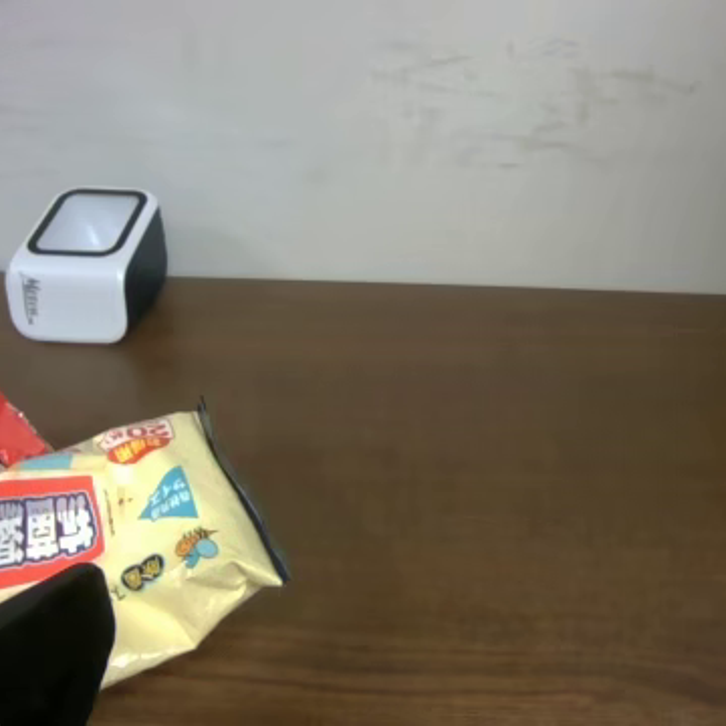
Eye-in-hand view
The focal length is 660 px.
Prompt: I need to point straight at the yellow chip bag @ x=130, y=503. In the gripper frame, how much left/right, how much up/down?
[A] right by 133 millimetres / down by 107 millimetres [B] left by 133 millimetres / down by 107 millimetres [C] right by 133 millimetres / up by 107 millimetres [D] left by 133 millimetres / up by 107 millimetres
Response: [B]

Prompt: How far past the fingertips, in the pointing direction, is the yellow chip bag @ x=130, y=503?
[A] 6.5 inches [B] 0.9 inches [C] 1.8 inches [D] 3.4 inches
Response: [A]

